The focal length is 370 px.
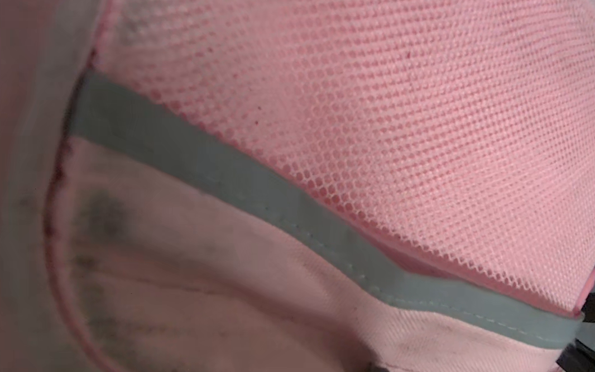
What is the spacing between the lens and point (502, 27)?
3.47 inches

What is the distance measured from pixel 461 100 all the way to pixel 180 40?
0.06 m

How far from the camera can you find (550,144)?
0.10 m

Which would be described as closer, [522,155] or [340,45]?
[340,45]

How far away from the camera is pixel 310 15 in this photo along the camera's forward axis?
72 millimetres

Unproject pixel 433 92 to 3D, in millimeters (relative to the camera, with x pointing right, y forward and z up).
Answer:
(32, 83, 20)

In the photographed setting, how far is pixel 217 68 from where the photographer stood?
69 millimetres

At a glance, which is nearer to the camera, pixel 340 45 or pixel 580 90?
pixel 340 45

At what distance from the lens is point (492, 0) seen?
0.278ft

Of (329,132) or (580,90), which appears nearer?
(329,132)

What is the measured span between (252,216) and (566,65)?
102mm

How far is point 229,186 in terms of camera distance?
0.240 ft

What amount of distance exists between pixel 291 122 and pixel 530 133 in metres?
0.07

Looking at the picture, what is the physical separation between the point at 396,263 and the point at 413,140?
0.03m

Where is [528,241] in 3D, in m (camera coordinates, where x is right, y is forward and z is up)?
(0.070, 0.103, -0.016)

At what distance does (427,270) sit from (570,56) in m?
0.08

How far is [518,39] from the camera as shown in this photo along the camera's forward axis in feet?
0.30

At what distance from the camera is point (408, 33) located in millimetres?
78

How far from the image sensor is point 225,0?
0.220 ft

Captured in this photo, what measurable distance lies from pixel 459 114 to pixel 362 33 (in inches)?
1.25

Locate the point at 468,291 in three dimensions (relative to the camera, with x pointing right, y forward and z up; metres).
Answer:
(0.045, 0.091, -0.026)
